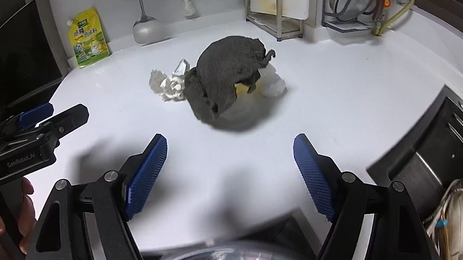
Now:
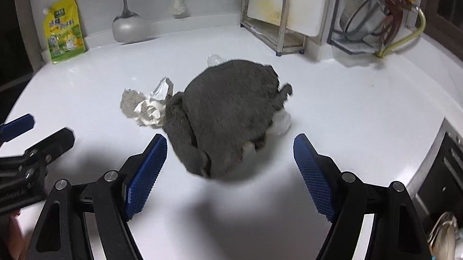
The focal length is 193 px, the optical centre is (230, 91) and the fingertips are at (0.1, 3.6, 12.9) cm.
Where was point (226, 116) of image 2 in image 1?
[224, 69]
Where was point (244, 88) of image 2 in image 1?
[237, 52]
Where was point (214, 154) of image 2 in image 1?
[219, 101]
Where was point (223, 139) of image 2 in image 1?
[224, 85]
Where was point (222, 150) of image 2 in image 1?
[224, 95]
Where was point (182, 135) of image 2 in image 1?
[197, 95]
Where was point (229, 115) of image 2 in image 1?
[226, 68]
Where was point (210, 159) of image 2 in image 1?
[217, 104]
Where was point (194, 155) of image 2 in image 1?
[206, 105]
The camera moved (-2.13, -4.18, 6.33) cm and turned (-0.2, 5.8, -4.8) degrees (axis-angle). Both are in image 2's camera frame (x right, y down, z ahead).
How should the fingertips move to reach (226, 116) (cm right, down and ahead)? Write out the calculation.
In image 1: (224, 69)
Lens distortion: small
Without the rotation = (224, 69) rotated by (0.2, -5.8, 4.8) degrees = (206, 67)
Shift in y = 67 − 116 = -49 px
Pixels from centre = 67 − 91 = -24 px
Depth = (focal length × move down − pixels from centre × move ahead) / shift = (193 × (-4.18) − (-24) × 6.33) / (-49) = (-806.74 − (-151.92)) / (-49) = -654.82 / (-49) = 13.4 cm
Right of the camera = (x − centre x) × depth / focal length = (226 − 230) × 13.4 / 193 = -0.3 cm
Down from the camera = (y − centre y) × depth / focal length = (116 − 91) × 13.4 / 193 = 1.7 cm
From the fingertips = (right, down, depth) − fingertips = (-0.3, 1.7, 13.4) − (0.1, 3.6, 12.9) = (-0.4, -1.9, 0.5) cm
Would the fingertips close on that exact spot? maybe
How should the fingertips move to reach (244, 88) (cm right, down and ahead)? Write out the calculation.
In image 1: (237, 52)
Lens distortion: small
Without the rotation = (237, 52) rotated by (0.2, -5.8, 4.8) degrees = (221, 51)
Shift in y = 51 − 88 = -37 px
Pixels from centre = 51 − 91 = -40 px
Depth = (focal length × move down − pixels from centre × move ahead) / shift = (193 × (-4.18) − (-40) × 6.33) / (-37) = (-806.74 − (-253.2)) / (-37) = -553.54 / (-37) = 15.0 cm
Right of the camera = (x − centre x) × depth / focal length = (244 − 230) × 15.0 / 193 = 1.1 cm
Down from the camera = (y − centre y) × depth / focal length = (88 − 91) × 15.0 / 193 = -0.2 cm
From the fingertips = (right, down, depth) − fingertips = (1.1, -0.2, 15.0) − (0.1, 3.6, 12.9) = (1.0, -3.8, 2.1) cm
Would the fingertips close on that exact spot? no
